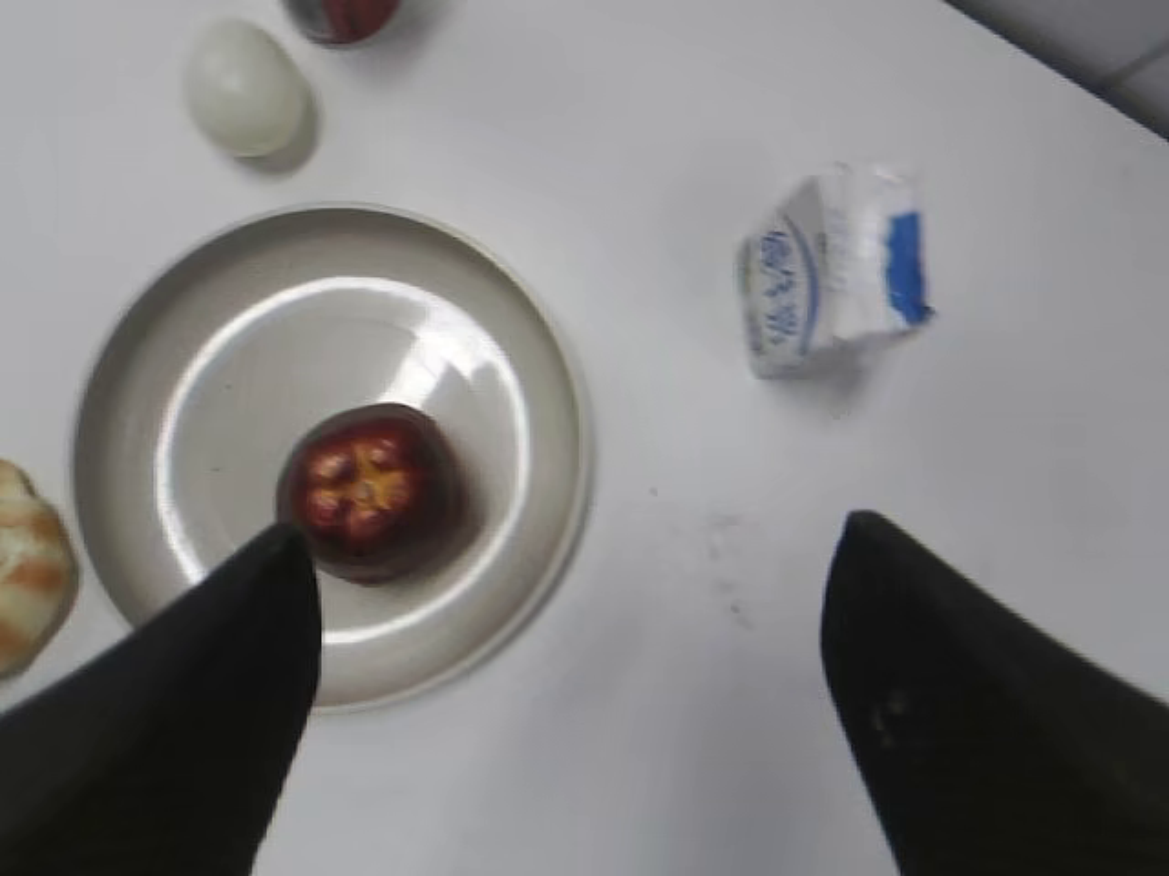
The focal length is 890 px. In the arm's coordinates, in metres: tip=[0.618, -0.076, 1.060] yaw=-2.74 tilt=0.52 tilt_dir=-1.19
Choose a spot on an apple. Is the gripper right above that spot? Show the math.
Apple: pixel (369, 491)
Going straight down, the gripper lands at: (560, 519)
Error right in the picture ≈ -0.068 m
Error up in the picture ≈ 0.013 m
Picture right, in the arm's axes = (cos(yaw), sin(yaw)) = (cos(-2.74), sin(-2.74)) = (-0.920, -0.391)
Picture up, in the arm's axes = (-sin(yaw), cos(yaw)) = (0.391, -0.920)
Move = error right × picture right + error up × picture up = -0.068 × (-0.920, -0.391) + 0.013 × (0.391, -0.920) = (0.068, 0.015) m
New position = tip + move = (0.618, -0.076) + (0.068, 0.015) = (0.686, -0.061) m
Distance to move = √(0.068² + 0.015²) = 0.070 m
Lined up (within 0.02 m)? 0.070 ≥ 0.02, so no
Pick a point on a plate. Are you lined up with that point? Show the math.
Plate: pixel (203, 384)
Going straight down, the gripper lands at: (560, 519)
Error right in the picture ≈ -0.147 m
Error up in the picture ≈ 0.058 m
Picture right, in the arm's axes = (cos(yaw), sin(yaw)) = (cos(-2.74), sin(-2.74)) = (-0.920, -0.391)
Picture up, in the arm's axes = (-sin(yaw), cos(yaw)) = (0.391, -0.920)
Move = error right × picture right + error up × picture up = -0.147 × (-0.920, -0.391) + 0.058 × (0.391, -0.920) = (0.158, 0.004) m
New position = tip + move = (0.618, -0.076) + (0.158, 0.004) = (0.776, -0.072) m
Distance to move = √(0.158² + 0.004²) = 0.158 m
Lined up (within 0.02 m)? 0.158 ≥ 0.02, so no
